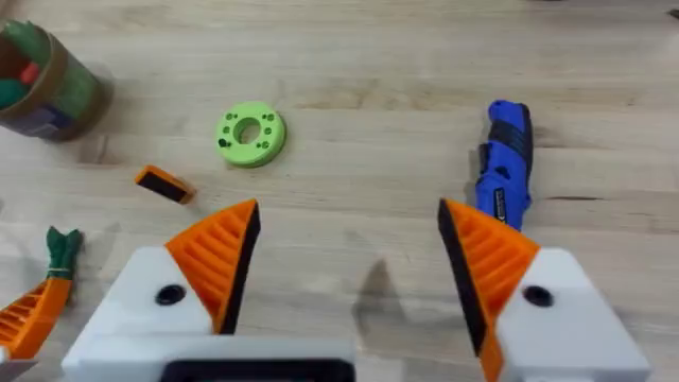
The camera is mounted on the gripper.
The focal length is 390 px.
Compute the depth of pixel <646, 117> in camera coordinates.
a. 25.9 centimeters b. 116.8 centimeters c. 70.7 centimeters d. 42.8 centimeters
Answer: d
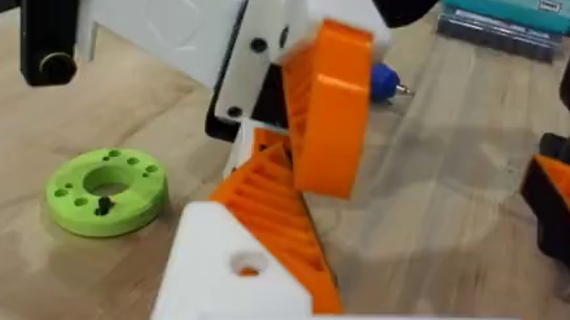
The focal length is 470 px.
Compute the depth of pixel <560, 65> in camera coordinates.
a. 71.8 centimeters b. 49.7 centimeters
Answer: a
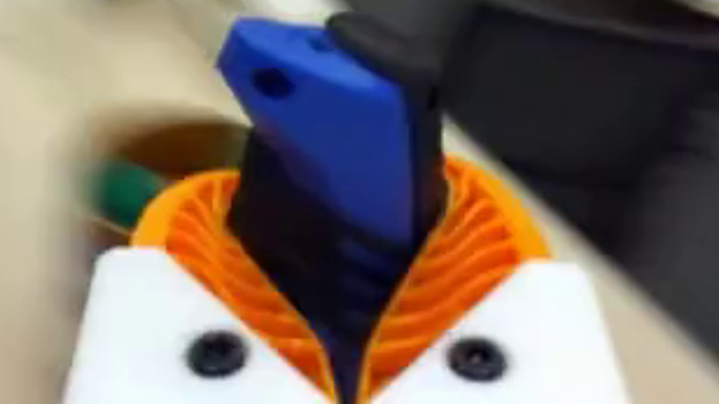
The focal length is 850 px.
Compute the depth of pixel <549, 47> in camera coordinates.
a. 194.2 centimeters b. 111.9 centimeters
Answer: b
